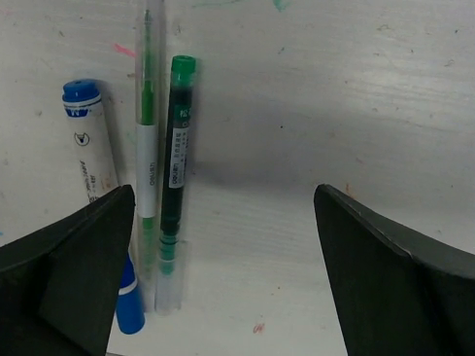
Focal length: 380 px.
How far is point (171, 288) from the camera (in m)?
0.21
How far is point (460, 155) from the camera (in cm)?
15.8
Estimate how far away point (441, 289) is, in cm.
6.3
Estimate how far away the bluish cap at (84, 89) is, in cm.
15.0
